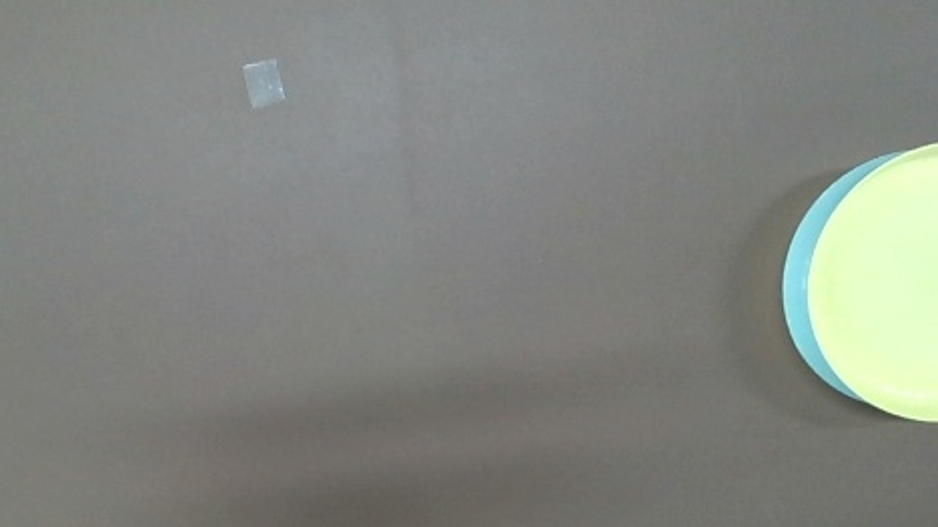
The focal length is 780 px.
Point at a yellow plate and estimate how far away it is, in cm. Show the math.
Location: (902, 285)
Edges: (902, 155), (902, 415)
Size in the image = 415 − 155 = 260 px
Physical size ≈ 17.7 cm
Depth = focal length × physical size ÷ size in the image = 780 × 17.7 ÷ 260 = 53.1 cm
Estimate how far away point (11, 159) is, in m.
0.549
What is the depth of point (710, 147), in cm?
53.0
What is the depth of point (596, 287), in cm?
54.5
